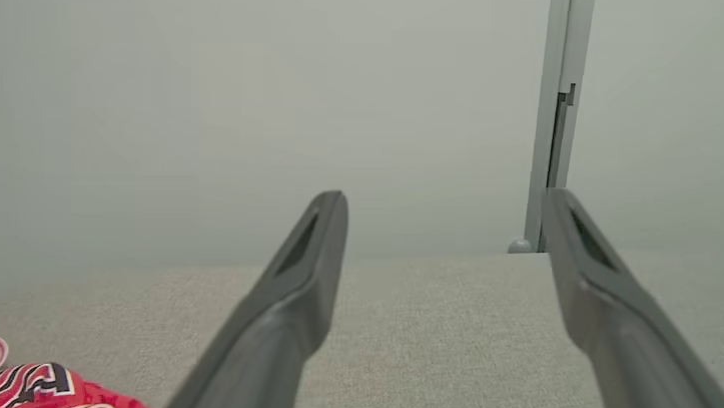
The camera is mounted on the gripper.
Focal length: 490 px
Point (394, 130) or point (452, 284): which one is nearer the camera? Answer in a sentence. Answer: Measured from the camera, the closer of point (394, 130) and point (452, 284) is point (452, 284).
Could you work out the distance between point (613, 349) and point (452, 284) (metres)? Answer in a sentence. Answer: A straight line from point (613, 349) to point (452, 284) would be 0.384 m long.
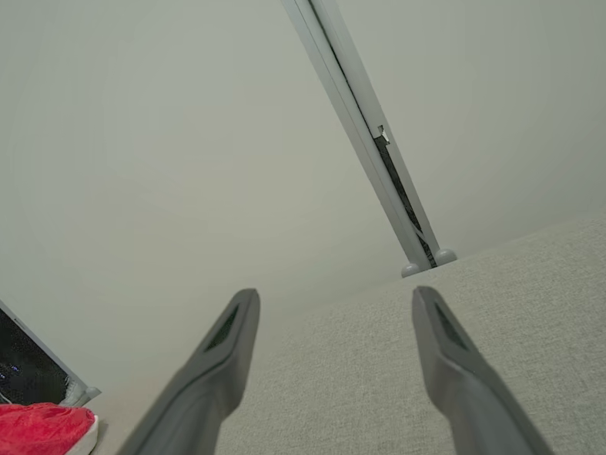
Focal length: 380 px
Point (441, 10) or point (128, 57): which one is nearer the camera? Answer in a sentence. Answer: Measured from the camera, the closer of point (441, 10) and point (128, 57) is point (441, 10).
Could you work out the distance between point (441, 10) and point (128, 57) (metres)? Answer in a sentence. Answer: A straight line from point (441, 10) to point (128, 57) would be 0.515 m long.
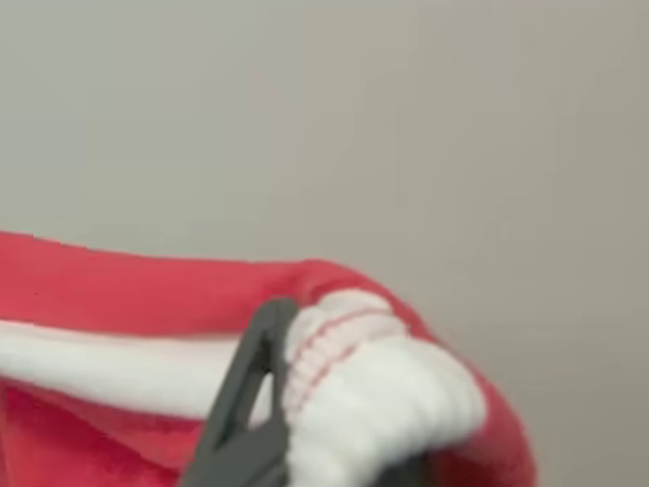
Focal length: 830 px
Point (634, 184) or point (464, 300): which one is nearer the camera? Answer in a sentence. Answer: Measured from the camera, the closer of point (634, 184) and point (464, 300) is point (634, 184).
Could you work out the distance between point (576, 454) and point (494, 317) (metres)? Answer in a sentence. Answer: A straight line from point (576, 454) to point (494, 317) would be 0.089 m long.
